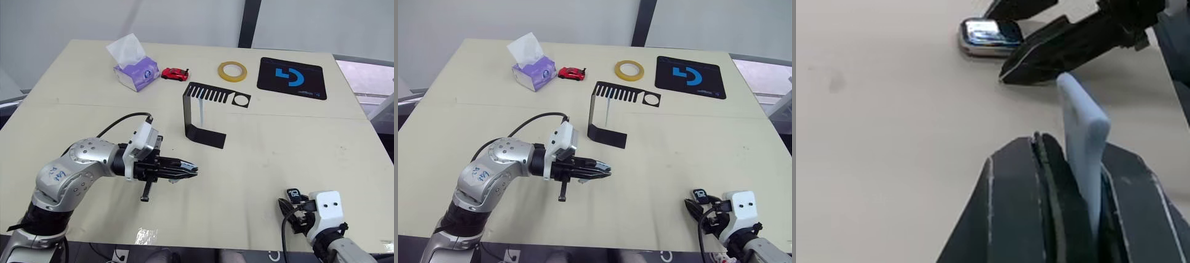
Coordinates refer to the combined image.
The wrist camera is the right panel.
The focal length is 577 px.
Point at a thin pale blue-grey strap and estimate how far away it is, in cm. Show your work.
Location: (1084, 136)
Opposite edges: (1081, 86), (1098, 223)
Span in pixels = sqrt((1098 - 1081)**2 + (223 - 86)**2) = 138 px
Physical span ~ 1.8 cm
Distance = focal length * physical span / span in pixels = 577 * 1.8 / 138 = 7.5 cm
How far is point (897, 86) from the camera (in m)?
0.311
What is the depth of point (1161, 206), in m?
0.072
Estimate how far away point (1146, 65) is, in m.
0.370
